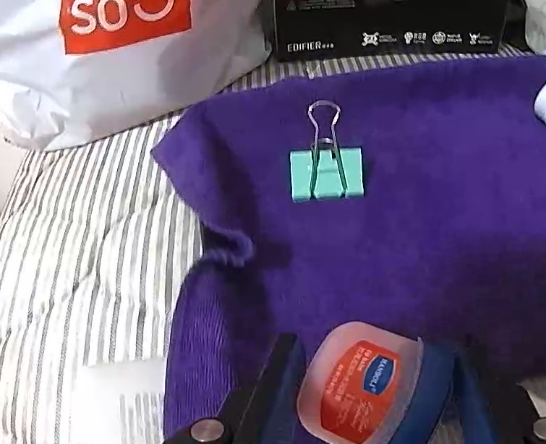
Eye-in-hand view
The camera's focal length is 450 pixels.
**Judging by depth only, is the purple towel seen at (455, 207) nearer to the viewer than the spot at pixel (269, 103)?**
Yes

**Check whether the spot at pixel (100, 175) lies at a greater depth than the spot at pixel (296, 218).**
Yes

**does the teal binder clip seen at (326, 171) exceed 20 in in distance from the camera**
No

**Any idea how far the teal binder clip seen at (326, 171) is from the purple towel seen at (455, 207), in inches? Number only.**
3.1

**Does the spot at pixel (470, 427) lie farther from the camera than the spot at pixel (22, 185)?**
No

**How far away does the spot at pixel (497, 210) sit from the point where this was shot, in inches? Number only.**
9.2

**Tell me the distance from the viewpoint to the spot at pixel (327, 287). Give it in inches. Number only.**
8.6

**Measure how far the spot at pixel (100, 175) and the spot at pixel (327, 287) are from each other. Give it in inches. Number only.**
7.5

